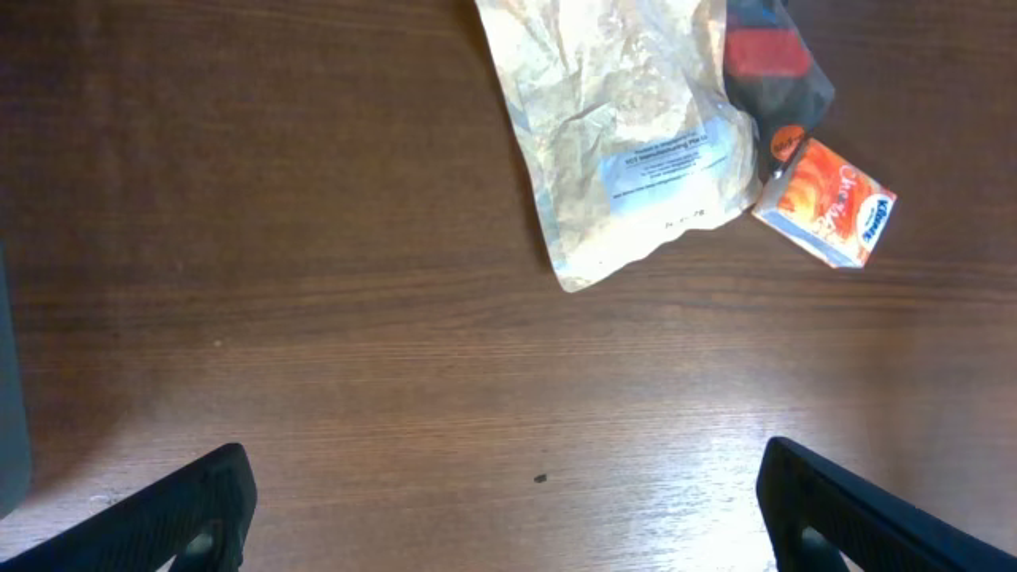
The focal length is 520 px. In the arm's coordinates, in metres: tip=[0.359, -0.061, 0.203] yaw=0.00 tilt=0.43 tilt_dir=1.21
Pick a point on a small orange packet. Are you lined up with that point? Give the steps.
Small orange packet: pixel (823, 204)
Spot straight below the gripper: (449, 324)
Offset right in the picture ≈ 0.223 m
Offset up in the picture ≈ 0.074 m
Picture right, in the arm's axes = (cos(yaw), sin(yaw)) = (cos(0.00), sin(0.00)) = (1.000, 0.000)
Picture up, in the arm's axes = (-sin(yaw), cos(yaw)) = (0.000, 1.000)
Move = offset right × picture right + offset up × picture up = 0.223 × (1.000, 0.000) + 0.074 × (0.000, 1.000) = (0.223, 0.074) m
Target = tip + move = (0.359, -0.061) + (0.223, 0.074) = (0.582, 0.013) m
Distance to move = √(0.223² + 0.074²) = 0.235 m
Lined up (within 0.02 m)? 0.235 ≥ 0.02, so no
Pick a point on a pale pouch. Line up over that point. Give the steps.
Pale pouch: pixel (633, 134)
Spot straight below the gripper: (449, 324)
Offset right in the picture ≈ 0.099 m
Offset up in the picture ≈ 0.109 m
Picture right, in the arm's axes = (cos(yaw), sin(yaw)) = (cos(0.00), sin(0.00)) = (1.000, 0.000)
Picture up, in the arm's axes = (-sin(yaw), cos(yaw)) = (0.000, 1.000)
Move = offset right × picture right + offset up × picture up = 0.099 × (1.000, 0.000) + 0.109 × (0.000, 1.000) = (0.099, 0.109) m
Target = tip + move = (0.359, -0.061) + (0.099, 0.109) = (0.458, 0.048) m
Distance to move = √(0.099² + 0.109²) = 0.147 m
Lined up already (within 0.02 m)? 0.147 ≥ 0.02, so no
